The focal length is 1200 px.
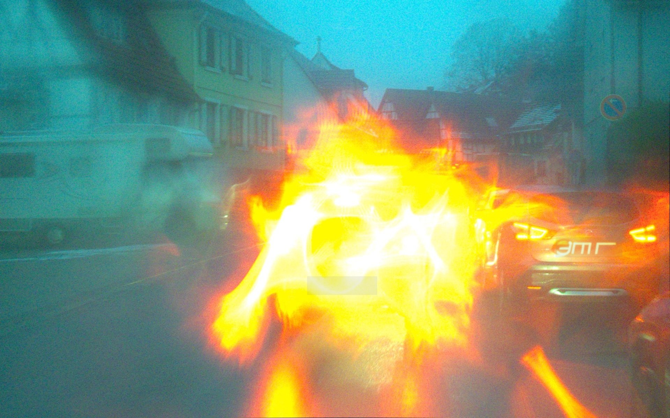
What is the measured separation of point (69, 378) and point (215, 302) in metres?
2.67

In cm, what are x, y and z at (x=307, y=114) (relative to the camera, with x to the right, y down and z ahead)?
(-146, -520, 6926)

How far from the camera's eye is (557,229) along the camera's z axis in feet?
43.3

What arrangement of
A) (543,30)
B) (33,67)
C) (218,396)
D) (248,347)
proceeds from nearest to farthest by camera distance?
(218,396), (248,347), (543,30), (33,67)

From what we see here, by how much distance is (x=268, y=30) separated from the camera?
156ft

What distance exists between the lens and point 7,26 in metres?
36.3

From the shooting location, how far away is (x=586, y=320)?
13112 mm

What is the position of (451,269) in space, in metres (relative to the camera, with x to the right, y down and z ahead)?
(1.31, 0.71, 13.27)

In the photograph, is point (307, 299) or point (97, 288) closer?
point (307, 299)

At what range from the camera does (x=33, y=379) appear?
9.30m

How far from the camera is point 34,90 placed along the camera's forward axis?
1420 inches

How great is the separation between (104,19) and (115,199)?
9.58 metres

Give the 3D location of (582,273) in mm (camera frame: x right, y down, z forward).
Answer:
(2741, 748, 13118)

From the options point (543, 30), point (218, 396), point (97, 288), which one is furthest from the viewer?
point (543, 30)

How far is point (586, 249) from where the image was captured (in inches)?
518

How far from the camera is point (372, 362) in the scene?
11.7 metres

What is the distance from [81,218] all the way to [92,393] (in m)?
21.3

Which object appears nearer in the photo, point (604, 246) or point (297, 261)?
point (297, 261)

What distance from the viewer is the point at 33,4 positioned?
118 feet

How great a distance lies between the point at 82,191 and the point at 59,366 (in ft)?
66.1

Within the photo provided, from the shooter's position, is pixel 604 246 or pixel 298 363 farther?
pixel 604 246

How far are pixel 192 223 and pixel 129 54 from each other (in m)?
10.5

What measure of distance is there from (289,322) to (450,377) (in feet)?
8.16
